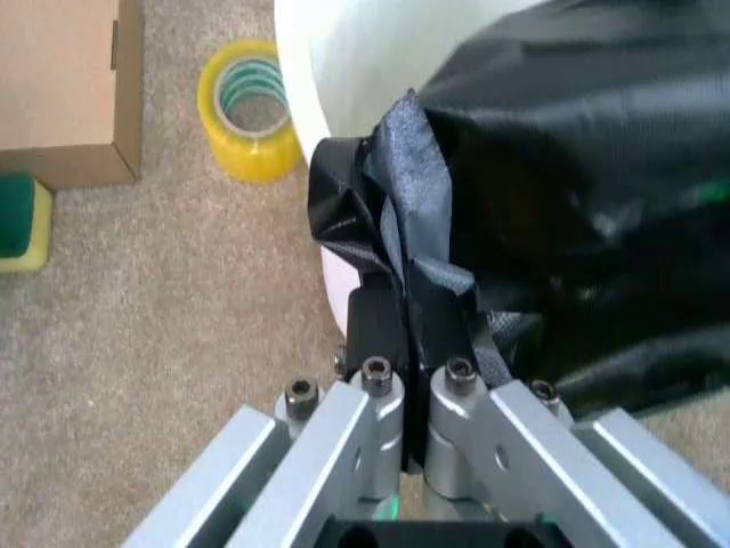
Can you see the yellow tape roll? Yes or no?

Yes.

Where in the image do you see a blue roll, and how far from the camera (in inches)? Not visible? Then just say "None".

None

